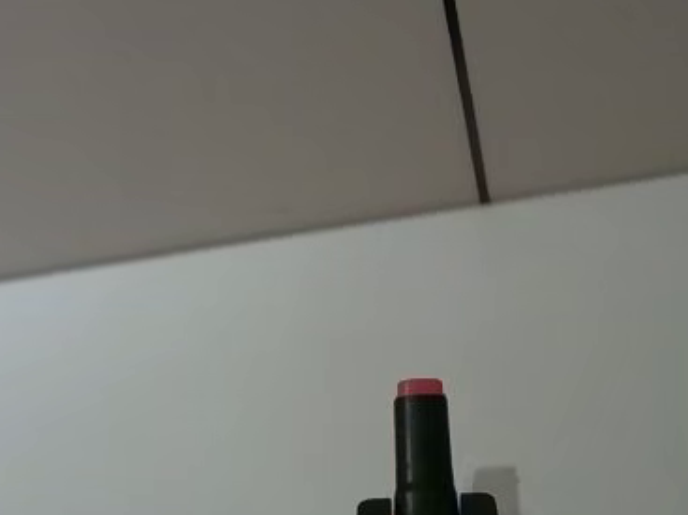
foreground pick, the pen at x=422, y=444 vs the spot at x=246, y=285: the pen at x=422, y=444
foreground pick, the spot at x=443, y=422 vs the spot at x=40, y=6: the spot at x=443, y=422
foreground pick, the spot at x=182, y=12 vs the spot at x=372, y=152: the spot at x=182, y=12
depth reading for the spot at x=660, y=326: 27 cm
